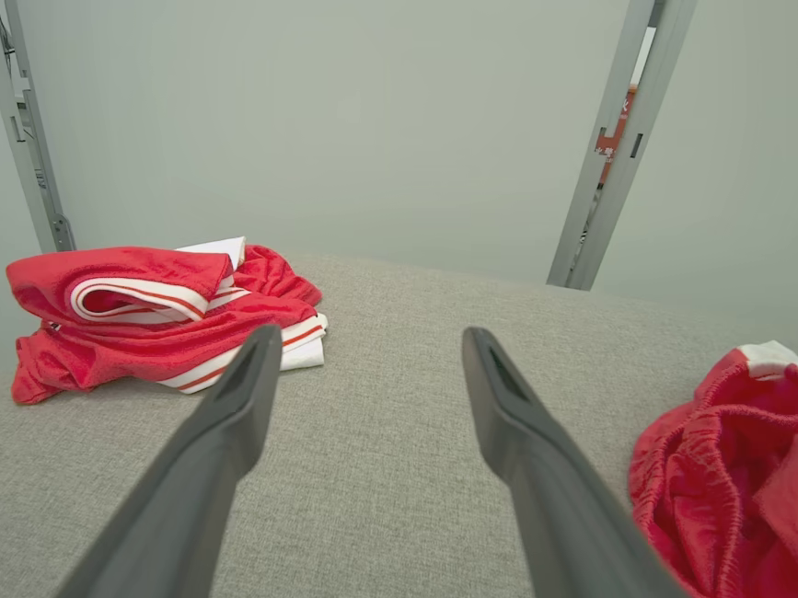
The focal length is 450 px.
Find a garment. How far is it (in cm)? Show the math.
Position in the image: (151, 311)
Edges: (39, 328), (314, 308)
Size in the image = sqrt((314 - 39)^2 + (328 - 308)^2) = 276 px
Physical size ≈ 18.7 cm
Distance from the camera = focal length * physical size / size in the image = 450 * 18.7 / 276 = 30.5 cm
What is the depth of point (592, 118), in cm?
63.9
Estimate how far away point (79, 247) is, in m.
0.93
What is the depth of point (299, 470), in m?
0.25
